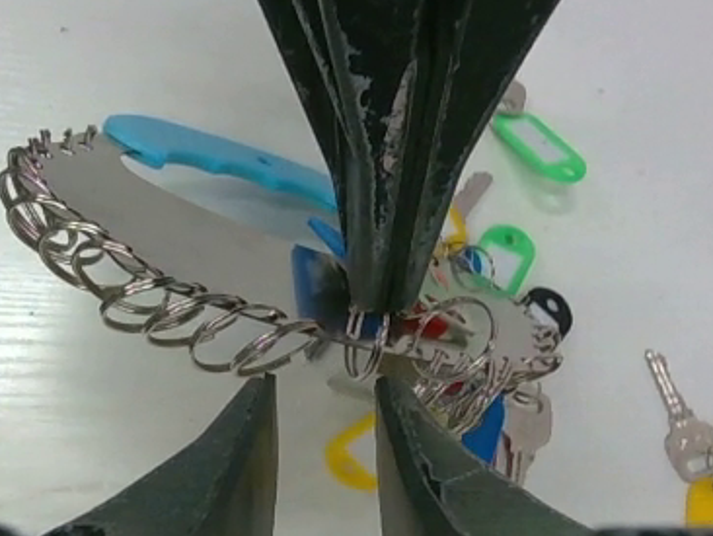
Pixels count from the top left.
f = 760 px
From the lens, the point at (602, 102) is about 0.355 m away.
Seen from the camera, the point at (57, 281) lies at a depth of 0.248 m.
Seen from the camera, the point at (180, 234) lies further off than the point at (388, 400) by about 0.045 m.
The point at (474, 14) appears at a camera distance of 0.111 m.
The camera is separated from the point at (521, 30) by 0.114 m.
